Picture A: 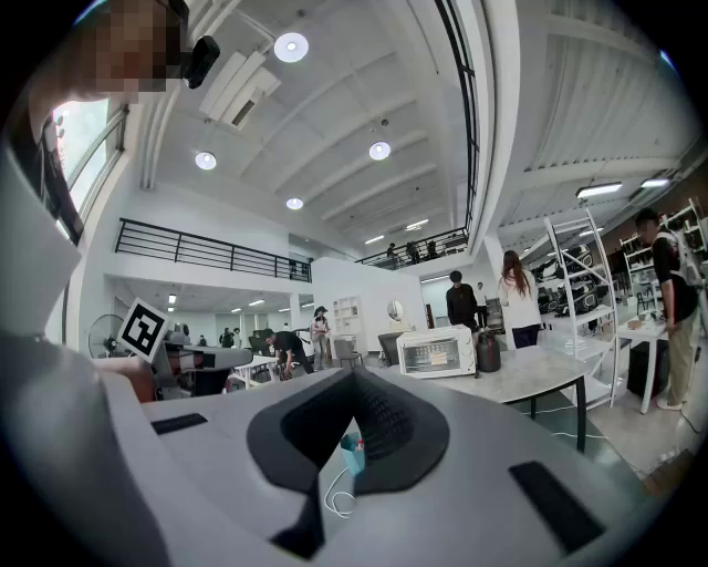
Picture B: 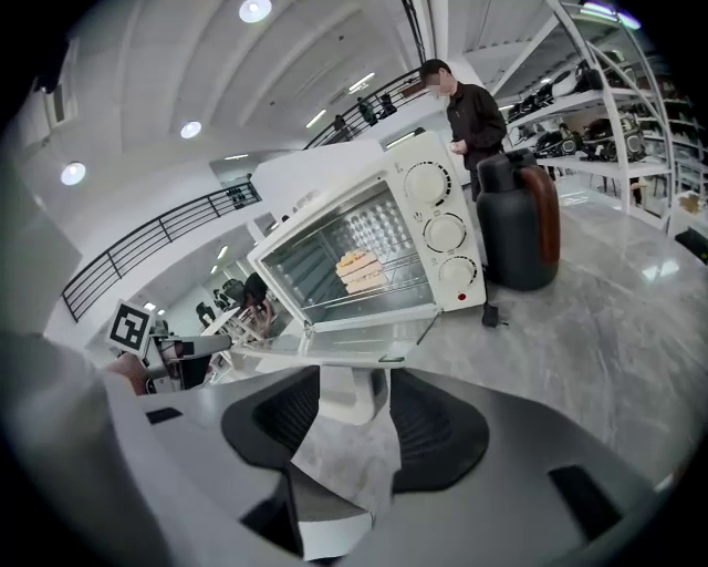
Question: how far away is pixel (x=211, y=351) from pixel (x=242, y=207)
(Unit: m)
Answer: 5.71

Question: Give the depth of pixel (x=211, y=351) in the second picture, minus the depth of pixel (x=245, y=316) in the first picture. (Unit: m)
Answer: -6.34

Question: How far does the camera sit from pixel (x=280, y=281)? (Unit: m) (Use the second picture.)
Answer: 0.38

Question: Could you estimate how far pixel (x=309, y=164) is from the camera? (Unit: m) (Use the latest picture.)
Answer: 3.50

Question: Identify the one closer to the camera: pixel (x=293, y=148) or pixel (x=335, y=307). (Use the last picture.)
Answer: pixel (x=335, y=307)

